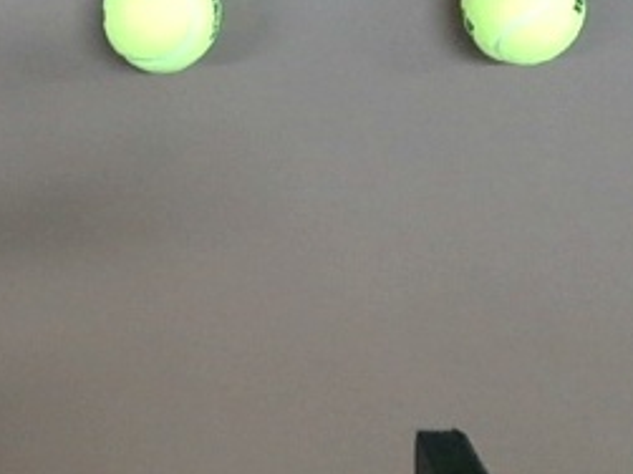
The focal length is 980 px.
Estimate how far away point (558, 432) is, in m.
0.638
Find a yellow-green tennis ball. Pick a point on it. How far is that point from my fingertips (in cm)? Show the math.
Where the fingertips would meet: pixel (128, 450), depth ≈ 16.4 cm
Yellow-green tennis ball: pixel (162, 3), depth ≈ 52.8 cm
Ahead = object depth - fingertip depth = 52.8 - 16.4 = 36.4 cm
Right of the fingertips ≈ -0.5 cm
Down from the fingertips ≈ -10.9 cm
Distance = sqrt(ahead^2 + right^2 + down^2) = sqrt(36.4^2 + (-0.5)^2 + (-10.9)^2) = 38.0 cm
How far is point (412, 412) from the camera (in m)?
0.636
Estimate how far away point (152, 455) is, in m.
0.644
